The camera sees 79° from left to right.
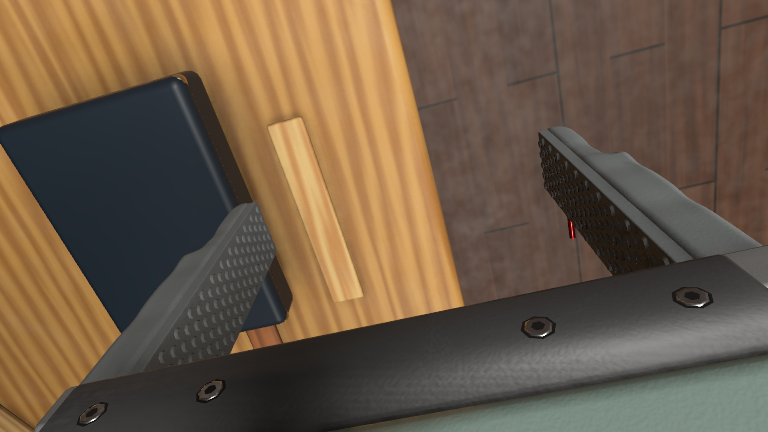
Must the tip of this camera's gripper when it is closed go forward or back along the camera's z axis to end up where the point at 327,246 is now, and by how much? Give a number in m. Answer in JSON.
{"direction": "forward", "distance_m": 0.335}

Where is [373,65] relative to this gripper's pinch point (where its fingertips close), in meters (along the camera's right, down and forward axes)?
(-0.016, -0.134, 0.259)

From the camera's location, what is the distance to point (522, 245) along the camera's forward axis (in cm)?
140.9

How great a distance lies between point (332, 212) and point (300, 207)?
34mm

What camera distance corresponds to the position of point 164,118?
394mm

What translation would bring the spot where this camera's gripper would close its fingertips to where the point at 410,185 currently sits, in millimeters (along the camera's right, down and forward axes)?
(22, -24, 311)

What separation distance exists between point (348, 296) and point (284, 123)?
0.21 meters

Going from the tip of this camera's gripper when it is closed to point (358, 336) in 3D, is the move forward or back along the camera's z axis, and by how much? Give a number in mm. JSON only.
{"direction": "back", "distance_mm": 110}

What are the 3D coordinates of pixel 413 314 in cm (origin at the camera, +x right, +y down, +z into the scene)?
(3.6, 11.9, 56.7)

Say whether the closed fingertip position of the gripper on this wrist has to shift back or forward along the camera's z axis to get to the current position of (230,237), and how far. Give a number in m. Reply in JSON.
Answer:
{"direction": "back", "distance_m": 0.026}

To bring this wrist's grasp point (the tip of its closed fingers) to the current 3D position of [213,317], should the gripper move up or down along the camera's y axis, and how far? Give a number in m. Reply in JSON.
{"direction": "down", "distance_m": 0.037}

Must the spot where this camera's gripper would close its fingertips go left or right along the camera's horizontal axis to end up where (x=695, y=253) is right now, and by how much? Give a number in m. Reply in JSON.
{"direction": "right", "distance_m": 0.052}

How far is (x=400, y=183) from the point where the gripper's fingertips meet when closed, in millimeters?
311

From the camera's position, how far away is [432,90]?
1218 mm

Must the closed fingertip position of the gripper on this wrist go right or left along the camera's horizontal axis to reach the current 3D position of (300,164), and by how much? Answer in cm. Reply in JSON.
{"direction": "left", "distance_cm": 9.1}

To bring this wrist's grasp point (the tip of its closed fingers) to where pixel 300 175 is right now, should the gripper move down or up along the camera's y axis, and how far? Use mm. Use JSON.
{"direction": "up", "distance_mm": 34}

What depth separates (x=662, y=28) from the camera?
114.5 centimetres

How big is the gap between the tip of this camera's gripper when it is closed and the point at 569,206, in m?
0.06

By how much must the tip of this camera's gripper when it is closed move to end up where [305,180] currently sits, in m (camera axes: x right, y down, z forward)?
(-0.087, -0.029, 0.302)

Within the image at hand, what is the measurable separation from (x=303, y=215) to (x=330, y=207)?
1.22 inches
